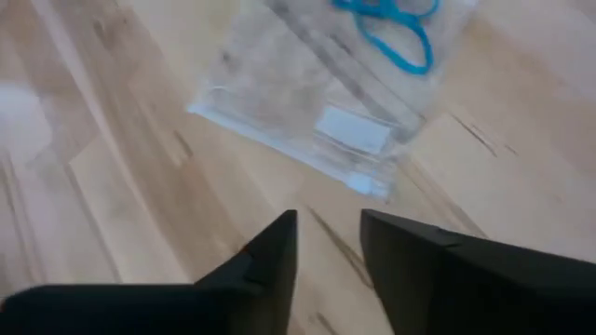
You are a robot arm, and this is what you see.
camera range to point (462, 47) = 18.2 centimeters.
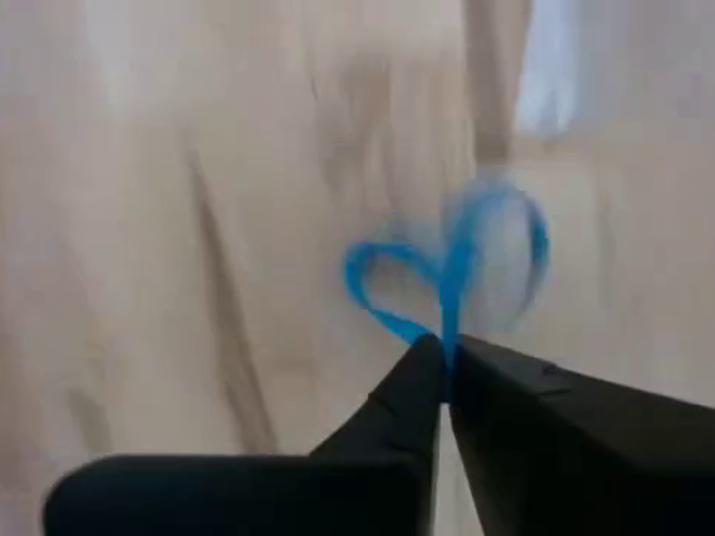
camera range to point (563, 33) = 11.5 centimeters.
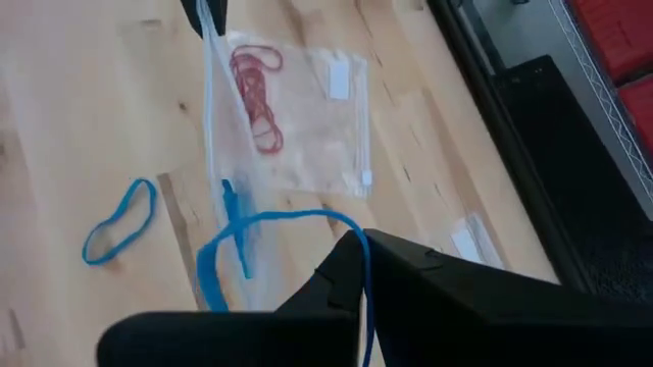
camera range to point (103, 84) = 29.5 centimeters.
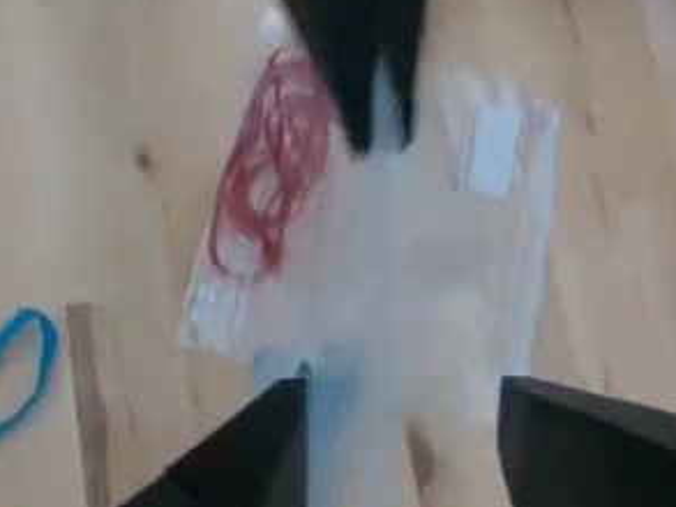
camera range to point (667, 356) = 35.5 centimeters.
